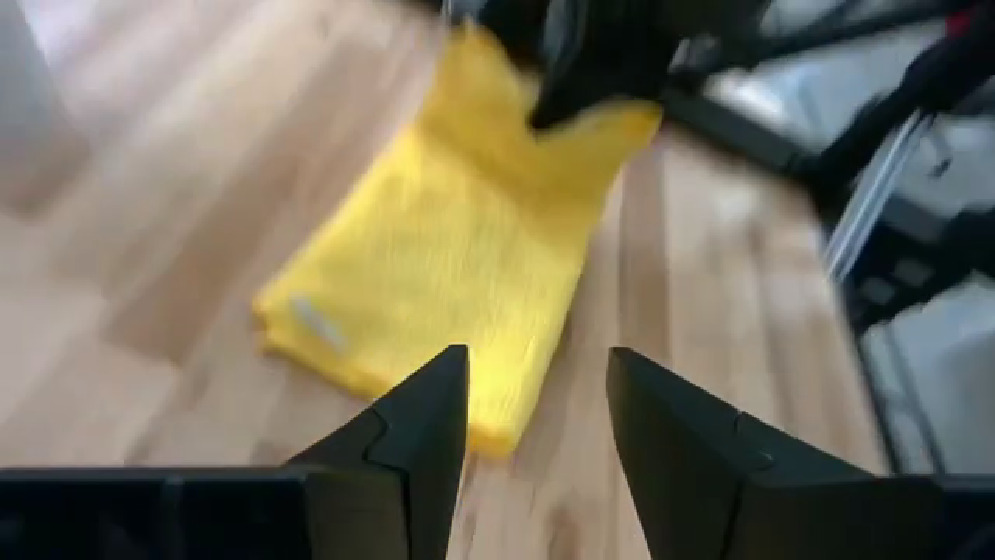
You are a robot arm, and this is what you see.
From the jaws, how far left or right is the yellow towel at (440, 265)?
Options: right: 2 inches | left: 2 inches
left: 2 inches
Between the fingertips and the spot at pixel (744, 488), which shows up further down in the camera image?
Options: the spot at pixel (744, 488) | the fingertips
the spot at pixel (744, 488)
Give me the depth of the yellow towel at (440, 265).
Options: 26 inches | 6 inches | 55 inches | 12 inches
12 inches
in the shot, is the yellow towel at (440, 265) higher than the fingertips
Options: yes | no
yes
